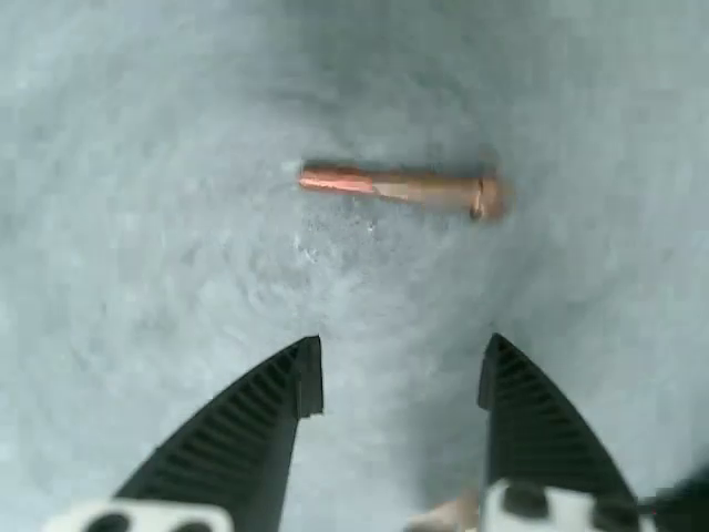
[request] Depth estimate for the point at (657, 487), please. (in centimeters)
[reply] That's 24.8 cm.
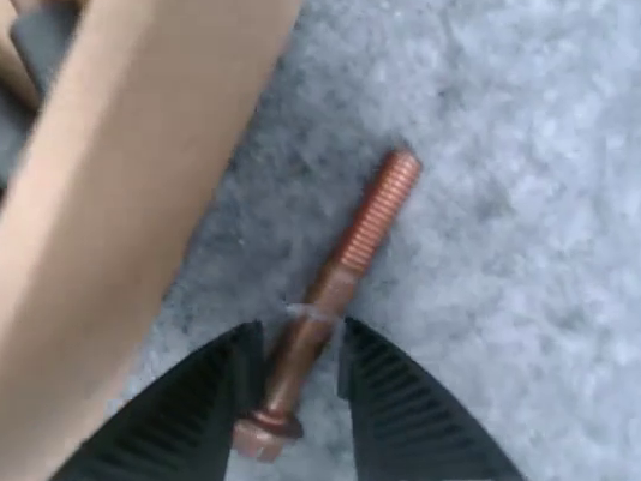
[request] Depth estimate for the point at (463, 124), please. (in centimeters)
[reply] That's 12.2 cm.
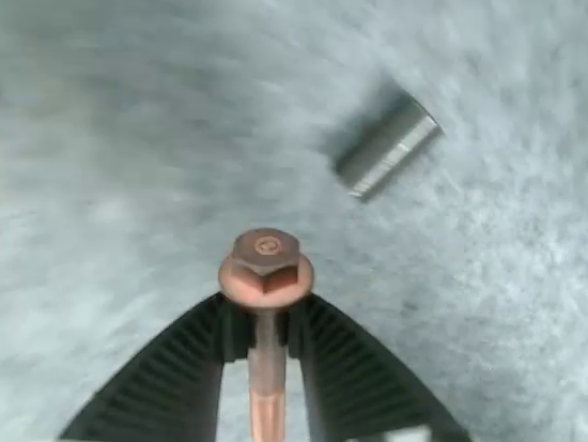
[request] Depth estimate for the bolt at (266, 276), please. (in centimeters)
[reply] That's 11.5 cm.
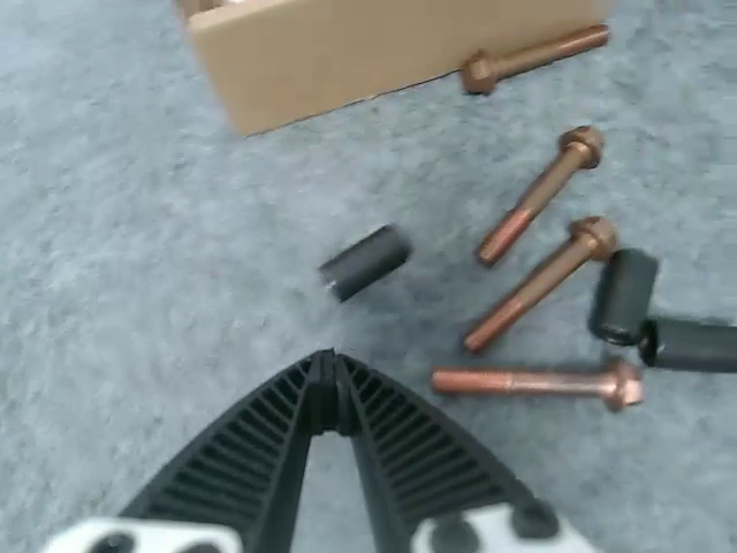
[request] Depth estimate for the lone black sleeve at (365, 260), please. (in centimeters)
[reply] That's 21.0 cm.
